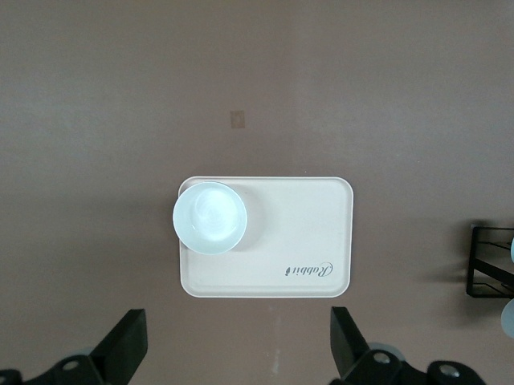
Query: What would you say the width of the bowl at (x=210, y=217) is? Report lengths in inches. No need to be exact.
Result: 5 in
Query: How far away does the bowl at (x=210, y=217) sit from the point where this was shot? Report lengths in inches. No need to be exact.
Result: 21 in
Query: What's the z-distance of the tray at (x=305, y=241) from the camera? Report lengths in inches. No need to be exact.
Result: 22 in
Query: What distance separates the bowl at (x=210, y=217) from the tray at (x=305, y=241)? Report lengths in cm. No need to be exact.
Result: 18 cm
